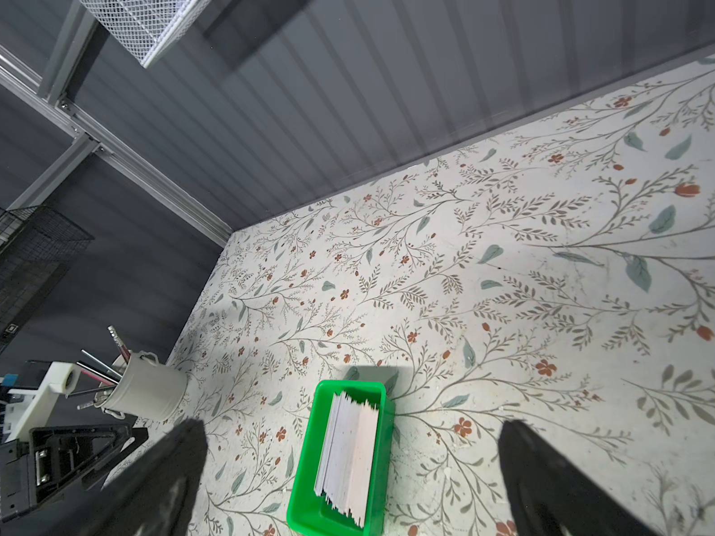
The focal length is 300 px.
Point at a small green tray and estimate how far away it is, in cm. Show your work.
Pixel: (312, 518)
Edge pixels: (301, 456), (388, 464)
Size in the image = sqrt((388 - 301)^2 + (464 - 456)^2) = 87 px
Actual size ≈ 9.5 cm
Distance from the camera = focal length * actual size / size in the image = 300 * 9.5 / 87 = 32.8 cm
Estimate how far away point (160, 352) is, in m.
0.764
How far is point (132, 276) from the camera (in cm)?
74.3
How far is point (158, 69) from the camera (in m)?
0.559
